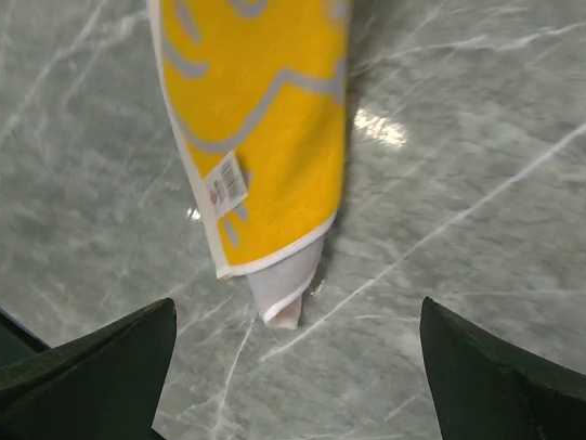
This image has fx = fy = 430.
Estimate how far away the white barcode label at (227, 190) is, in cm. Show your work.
Actual span ~ 3.0 cm
Opposite edges: (218, 164), (234, 207)
Span in pixels = sqrt((234 - 218)**2 + (207 - 164)**2) = 46 px
Distance = focal length * actual span / span in pixels = 430 * 3.0 / 46 = 28.0 cm
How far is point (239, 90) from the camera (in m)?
0.251
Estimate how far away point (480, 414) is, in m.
0.094
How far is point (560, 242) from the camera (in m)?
0.240
